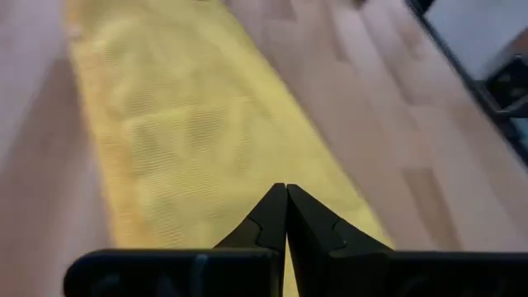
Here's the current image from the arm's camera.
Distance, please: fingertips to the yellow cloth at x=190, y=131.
I'd put it at 4.4 in.
